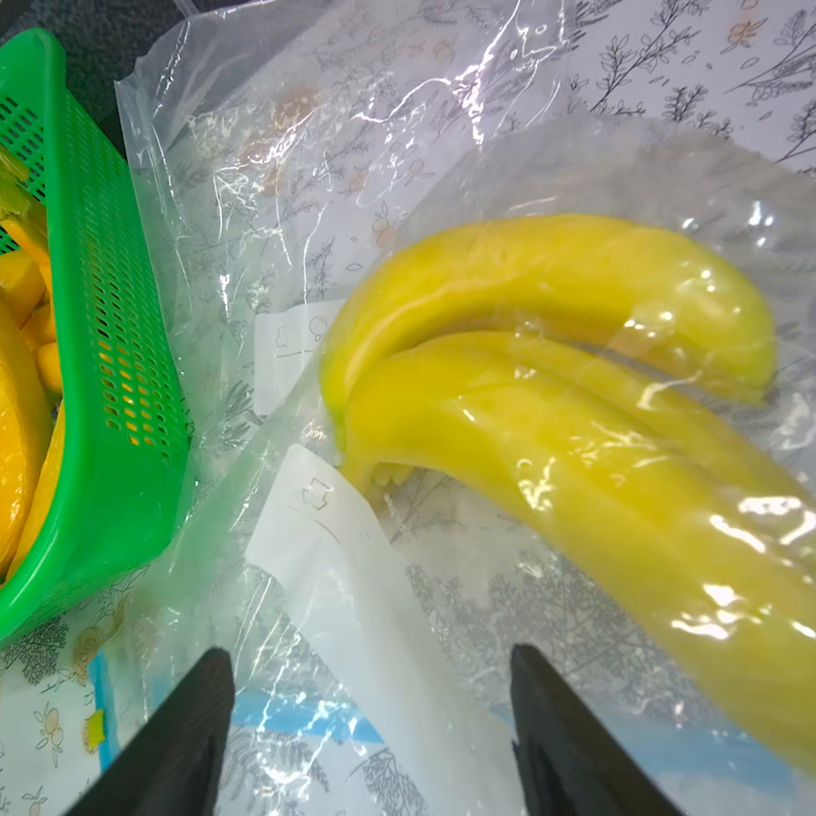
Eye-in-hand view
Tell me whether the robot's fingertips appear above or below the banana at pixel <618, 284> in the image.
below
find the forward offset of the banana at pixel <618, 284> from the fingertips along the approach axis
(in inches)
around 3 inches
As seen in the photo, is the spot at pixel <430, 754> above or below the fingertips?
below
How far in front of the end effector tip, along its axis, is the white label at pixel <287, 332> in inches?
around 8 inches
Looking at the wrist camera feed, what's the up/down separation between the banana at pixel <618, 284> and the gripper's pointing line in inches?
2 inches up
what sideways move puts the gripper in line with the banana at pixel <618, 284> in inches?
3 inches right
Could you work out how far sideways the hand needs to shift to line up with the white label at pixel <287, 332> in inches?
2 inches left
